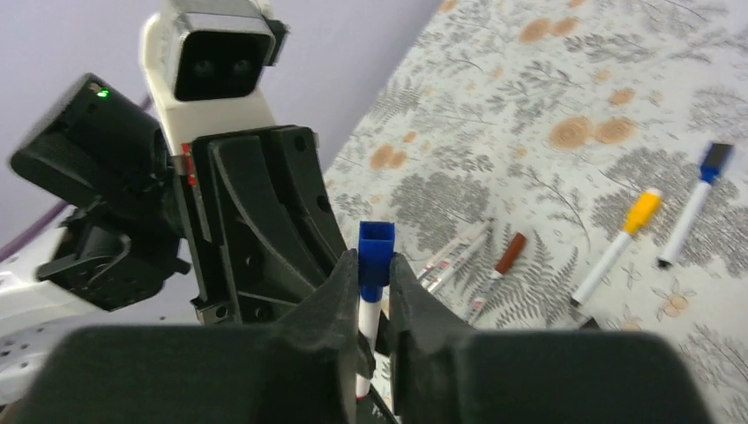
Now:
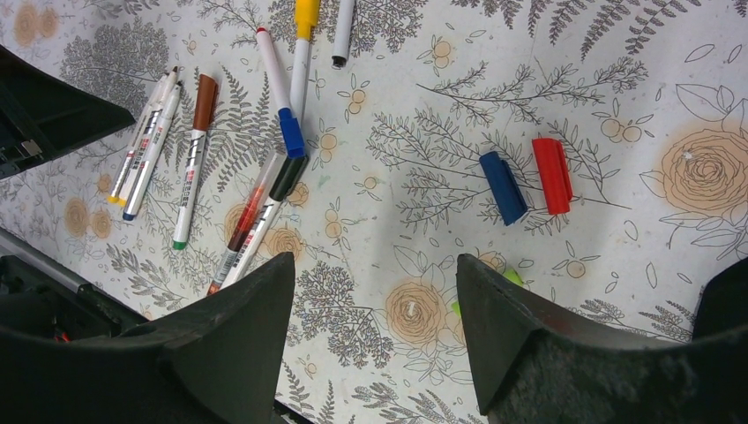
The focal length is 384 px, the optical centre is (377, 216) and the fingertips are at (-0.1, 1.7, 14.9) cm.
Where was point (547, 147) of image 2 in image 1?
out of view
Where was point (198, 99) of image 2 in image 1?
[506, 248]
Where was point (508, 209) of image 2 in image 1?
out of view
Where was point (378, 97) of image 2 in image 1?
[705, 311]
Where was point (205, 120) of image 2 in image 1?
[506, 266]
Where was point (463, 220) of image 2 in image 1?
out of view
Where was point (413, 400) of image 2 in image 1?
out of view
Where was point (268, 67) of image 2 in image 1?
[586, 247]
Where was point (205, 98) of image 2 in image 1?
[513, 250]
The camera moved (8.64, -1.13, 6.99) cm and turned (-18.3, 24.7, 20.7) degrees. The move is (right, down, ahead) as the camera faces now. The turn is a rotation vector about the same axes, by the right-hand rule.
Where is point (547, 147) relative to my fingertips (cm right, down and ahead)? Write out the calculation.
In image 1: out of view, so can't triangulate
Estimated depth ≈ 20.3 cm
Right of the camera = (x - centre x) * depth / focal length = (547 - 377) * 20.3 / 384 = 9.0 cm
Down from the camera = (y - centre y) * depth / focal length = (147 - 216) * 20.3 / 384 = -3.6 cm
From the fingertips = (right, down, depth) - fingertips = (9.0, -3.6, 20.3) - (-0.1, 1.7, 14.9) = (9.1, -5.3, 5.4) cm
Would the fingertips close on that exact spot? no
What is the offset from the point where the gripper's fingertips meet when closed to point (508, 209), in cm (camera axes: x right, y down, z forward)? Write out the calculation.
In image 1: out of view, so can't triangulate
Estimated depth ≈ 21.0 cm
Right of the camera = (x - centre x) * depth / focal length = (508 - 377) * 21.0 / 384 = 7.2 cm
Down from the camera = (y - centre y) * depth / focal length = (209 - 216) * 21.0 / 384 = -0.4 cm
From the fingertips = (right, down, depth) - fingertips = (7.2, -0.4, 21.0) - (-0.1, 1.7, 14.9) = (7.3, -2.1, 6.1) cm
Would the fingertips close on that exact spot? no
